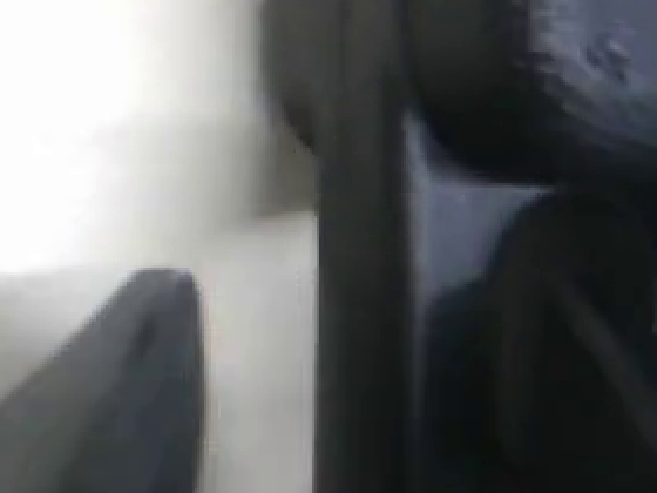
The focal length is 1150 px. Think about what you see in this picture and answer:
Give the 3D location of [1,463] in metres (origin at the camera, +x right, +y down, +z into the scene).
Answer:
(-0.021, 0.014, 0.080)

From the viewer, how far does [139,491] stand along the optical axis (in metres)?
0.094

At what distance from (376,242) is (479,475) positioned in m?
0.024

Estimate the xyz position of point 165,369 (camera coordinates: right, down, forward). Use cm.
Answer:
(-1.3, 1.0, 9.9)

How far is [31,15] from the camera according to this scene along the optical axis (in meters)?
0.150

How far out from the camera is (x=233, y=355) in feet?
0.534

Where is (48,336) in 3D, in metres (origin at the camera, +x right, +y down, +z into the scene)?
(-0.035, 0.011, 0.151)

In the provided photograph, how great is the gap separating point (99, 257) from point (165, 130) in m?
0.019

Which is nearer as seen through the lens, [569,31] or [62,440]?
[62,440]

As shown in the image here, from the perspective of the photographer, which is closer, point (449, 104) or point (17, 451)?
point (17, 451)

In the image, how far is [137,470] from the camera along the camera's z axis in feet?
0.302

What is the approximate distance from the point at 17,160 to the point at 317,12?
4.7 centimetres

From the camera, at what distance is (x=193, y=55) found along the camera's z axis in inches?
6.31

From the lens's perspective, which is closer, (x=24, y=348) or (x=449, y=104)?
(x=449, y=104)

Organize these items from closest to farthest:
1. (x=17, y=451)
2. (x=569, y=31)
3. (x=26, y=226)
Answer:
1. (x=17, y=451)
2. (x=569, y=31)
3. (x=26, y=226)

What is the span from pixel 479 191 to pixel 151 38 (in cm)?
6.2

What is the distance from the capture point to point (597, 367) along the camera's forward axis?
0.317 ft

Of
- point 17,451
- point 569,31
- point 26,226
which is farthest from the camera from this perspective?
point 26,226

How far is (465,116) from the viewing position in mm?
110

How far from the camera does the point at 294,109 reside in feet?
0.498

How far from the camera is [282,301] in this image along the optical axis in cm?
16.7

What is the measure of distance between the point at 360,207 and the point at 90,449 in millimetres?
43

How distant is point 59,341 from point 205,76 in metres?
0.040
